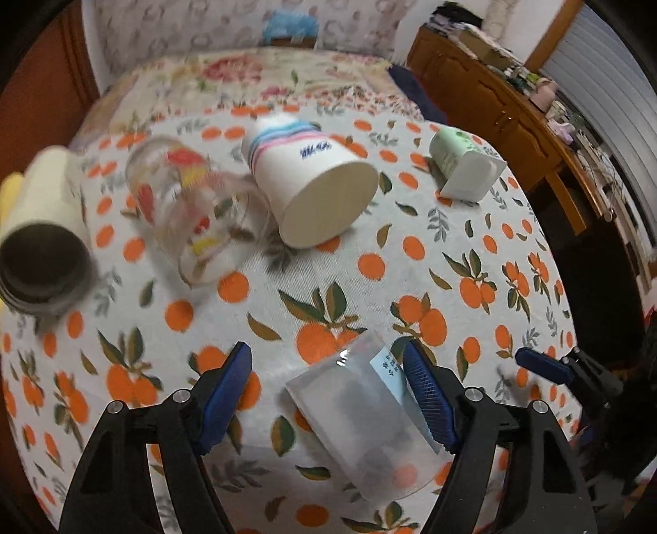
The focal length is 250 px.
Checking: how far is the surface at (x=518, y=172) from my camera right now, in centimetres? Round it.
Around 94 cm.
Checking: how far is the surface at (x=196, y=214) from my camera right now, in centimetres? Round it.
Around 10 cm.
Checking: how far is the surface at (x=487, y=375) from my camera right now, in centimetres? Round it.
Around 17 cm.
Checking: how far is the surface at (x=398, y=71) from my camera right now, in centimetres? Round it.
Around 92 cm.
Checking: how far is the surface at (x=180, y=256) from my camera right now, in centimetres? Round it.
Around 11 cm.
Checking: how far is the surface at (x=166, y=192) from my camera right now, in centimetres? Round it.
Around 11 cm.
